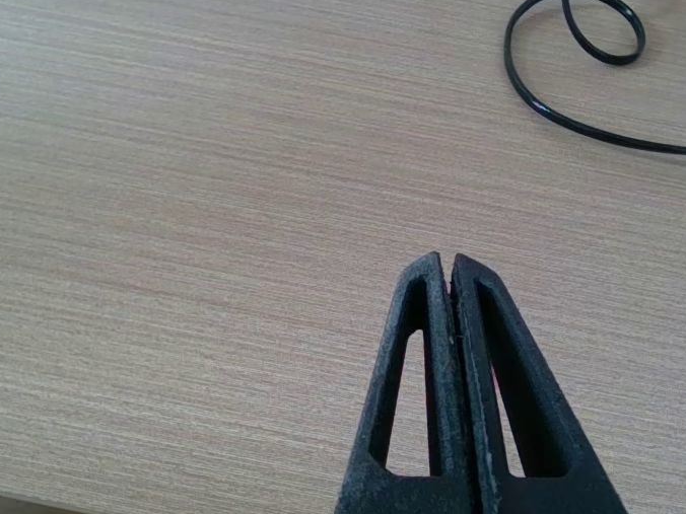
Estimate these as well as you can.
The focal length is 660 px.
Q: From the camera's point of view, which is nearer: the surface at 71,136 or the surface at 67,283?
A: The surface at 67,283.
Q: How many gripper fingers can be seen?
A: Two fingers
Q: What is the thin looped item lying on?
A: The black cable is lying on the wood-grain tabletop.
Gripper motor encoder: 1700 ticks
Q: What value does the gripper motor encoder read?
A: 1700 ticks
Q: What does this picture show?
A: A robot gripper's dark fingers are held closed over a light wood-grain surface, with a thin black cable in the upper right.
